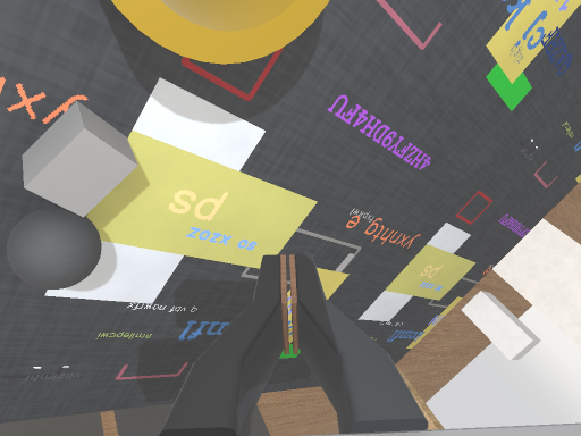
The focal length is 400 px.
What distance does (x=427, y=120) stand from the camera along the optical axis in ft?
1.05

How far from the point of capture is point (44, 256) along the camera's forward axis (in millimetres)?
190

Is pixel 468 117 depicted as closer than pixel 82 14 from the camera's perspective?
No

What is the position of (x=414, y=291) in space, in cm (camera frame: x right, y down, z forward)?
(16.1, 9.5, 52.0)

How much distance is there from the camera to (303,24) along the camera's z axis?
0.551 ft

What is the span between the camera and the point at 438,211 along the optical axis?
420mm

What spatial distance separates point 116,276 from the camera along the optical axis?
0.27m

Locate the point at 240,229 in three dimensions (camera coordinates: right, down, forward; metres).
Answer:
(-0.037, 0.009, 0.297)

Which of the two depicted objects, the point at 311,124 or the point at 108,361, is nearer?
the point at 311,124

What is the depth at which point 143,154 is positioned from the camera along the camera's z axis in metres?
0.22

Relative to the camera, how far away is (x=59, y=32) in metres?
0.17

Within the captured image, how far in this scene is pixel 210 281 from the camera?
12.51 inches

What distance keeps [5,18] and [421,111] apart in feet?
0.86

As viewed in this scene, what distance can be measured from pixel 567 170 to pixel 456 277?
0.635 ft

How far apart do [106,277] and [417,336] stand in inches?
20.26

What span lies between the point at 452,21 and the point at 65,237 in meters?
0.27

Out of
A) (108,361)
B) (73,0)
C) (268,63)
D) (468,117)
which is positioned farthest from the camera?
(468,117)

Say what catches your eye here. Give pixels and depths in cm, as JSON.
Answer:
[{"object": "block", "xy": [77, 160], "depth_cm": 18.0}, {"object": "ball", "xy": [53, 249], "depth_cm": 19.1}]
